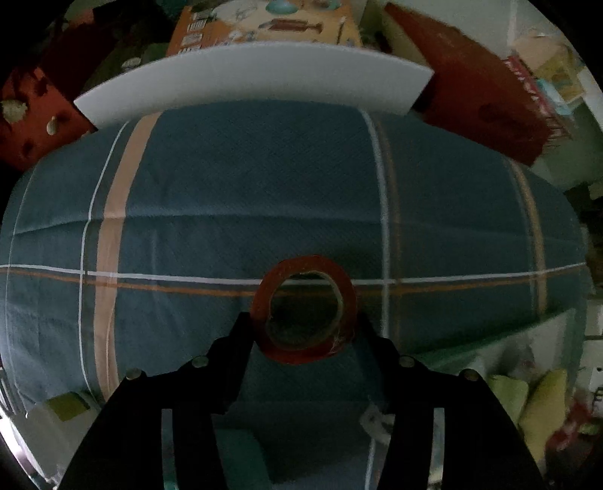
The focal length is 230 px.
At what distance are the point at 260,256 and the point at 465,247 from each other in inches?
6.29

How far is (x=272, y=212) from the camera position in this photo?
0.479ft

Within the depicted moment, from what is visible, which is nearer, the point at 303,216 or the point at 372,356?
the point at 372,356

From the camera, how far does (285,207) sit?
0.15 metres

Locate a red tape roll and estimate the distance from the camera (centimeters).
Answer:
(304,309), 13.9 centimeters

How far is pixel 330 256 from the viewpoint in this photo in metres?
0.14

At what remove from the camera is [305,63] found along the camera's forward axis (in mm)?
153

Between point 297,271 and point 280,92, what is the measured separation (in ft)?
0.60

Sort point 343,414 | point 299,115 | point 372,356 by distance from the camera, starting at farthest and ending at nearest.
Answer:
point 299,115, point 343,414, point 372,356

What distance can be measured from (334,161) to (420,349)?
0.15 m

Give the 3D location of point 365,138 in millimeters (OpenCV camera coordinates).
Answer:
(52, -97, 163)

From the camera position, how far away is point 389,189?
156 millimetres

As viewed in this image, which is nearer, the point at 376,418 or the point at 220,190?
the point at 376,418

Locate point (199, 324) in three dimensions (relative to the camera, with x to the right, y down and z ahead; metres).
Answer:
(-0.063, 0.040, 0.131)

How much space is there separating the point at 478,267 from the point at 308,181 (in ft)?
0.51

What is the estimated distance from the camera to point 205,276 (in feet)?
0.45

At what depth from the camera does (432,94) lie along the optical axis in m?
0.21

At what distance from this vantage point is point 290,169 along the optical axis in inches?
6.00
